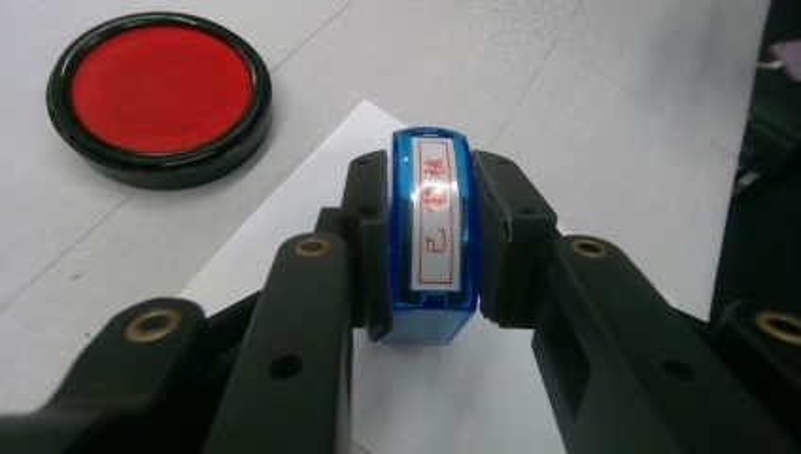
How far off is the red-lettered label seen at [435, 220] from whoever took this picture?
about 9.0 cm

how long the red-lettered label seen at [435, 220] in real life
about 3.5 cm

